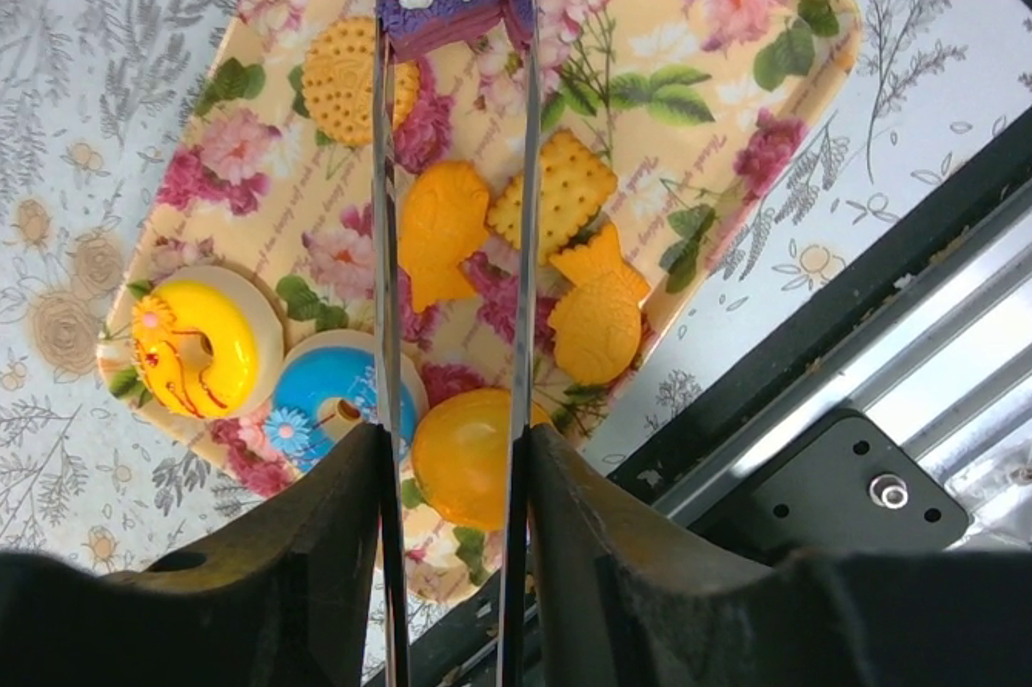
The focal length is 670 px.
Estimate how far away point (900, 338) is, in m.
0.262
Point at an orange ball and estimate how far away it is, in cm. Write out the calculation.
Position in the image: (462, 432)
Edges: (460, 395), (460, 524)
Size in the image = 524 − 395 = 129 px
True size ≈ 5.6 cm
Depth = focal length × true size / size in the image = 670 × 5.6 / 129 = 29.1 cm
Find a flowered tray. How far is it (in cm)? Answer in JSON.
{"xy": [693, 70], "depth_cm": 25.0}
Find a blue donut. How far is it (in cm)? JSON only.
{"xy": [327, 378], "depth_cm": 27.2}
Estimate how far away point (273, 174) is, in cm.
29.0
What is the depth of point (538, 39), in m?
0.257
